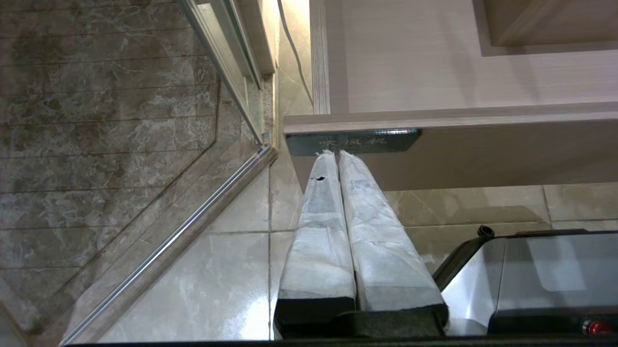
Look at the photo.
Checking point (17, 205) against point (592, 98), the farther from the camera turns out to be point (17, 205).
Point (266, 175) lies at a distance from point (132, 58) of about 16.7 inches.
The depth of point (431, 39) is 17.4 inches.
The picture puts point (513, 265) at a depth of 14.7 inches.
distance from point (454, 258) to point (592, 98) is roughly 11.4 inches
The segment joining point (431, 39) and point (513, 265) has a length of 12.7 inches.
